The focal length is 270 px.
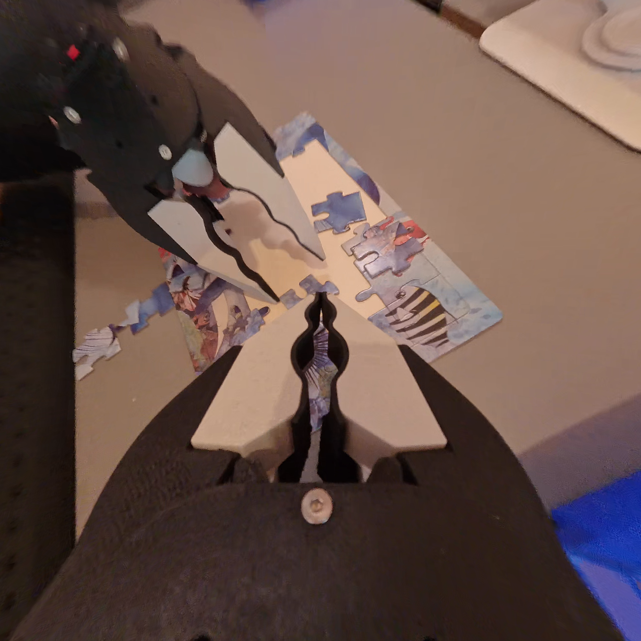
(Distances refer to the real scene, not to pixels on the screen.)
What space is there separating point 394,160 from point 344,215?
2.87 inches

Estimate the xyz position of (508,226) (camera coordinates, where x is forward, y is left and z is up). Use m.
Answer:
(0.201, -0.141, 0.070)

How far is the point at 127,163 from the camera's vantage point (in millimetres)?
150

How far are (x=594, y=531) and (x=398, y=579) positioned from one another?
11.7cm

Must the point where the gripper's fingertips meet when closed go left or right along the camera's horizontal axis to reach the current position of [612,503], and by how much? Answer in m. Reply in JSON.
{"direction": "right", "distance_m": 0.127}

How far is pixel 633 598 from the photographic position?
0.090m

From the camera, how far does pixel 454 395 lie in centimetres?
7.7

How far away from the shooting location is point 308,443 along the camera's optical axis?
0.177 meters

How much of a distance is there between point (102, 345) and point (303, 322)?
0.804 ft

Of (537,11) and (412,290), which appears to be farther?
(537,11)

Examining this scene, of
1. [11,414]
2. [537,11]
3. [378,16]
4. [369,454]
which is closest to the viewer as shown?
[369,454]

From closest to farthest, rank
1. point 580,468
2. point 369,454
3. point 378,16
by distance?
point 369,454 < point 580,468 < point 378,16

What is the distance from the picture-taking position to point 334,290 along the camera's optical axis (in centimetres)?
21.5

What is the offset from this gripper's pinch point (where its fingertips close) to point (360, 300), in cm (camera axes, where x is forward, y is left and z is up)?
(5.4, -3.0, 0.1)

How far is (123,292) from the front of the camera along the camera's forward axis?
271 mm

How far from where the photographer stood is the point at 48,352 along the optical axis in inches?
9.61

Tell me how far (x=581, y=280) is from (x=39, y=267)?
482 mm

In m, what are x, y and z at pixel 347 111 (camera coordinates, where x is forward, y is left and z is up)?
(0.290, -0.029, 0.226)

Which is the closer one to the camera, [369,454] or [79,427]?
[369,454]

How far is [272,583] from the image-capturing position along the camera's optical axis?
0.134 feet

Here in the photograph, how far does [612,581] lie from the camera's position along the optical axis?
9.2 centimetres

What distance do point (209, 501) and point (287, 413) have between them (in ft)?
0.084

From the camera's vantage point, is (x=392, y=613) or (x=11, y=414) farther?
(x=11, y=414)

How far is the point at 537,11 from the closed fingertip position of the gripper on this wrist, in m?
0.386

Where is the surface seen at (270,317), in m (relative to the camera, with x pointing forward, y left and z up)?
(0.220, 0.041, 0.003)

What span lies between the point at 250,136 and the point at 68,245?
11.72 inches

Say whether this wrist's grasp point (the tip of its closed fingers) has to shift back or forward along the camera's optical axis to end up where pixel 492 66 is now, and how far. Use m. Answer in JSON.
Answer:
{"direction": "forward", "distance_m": 0.110}
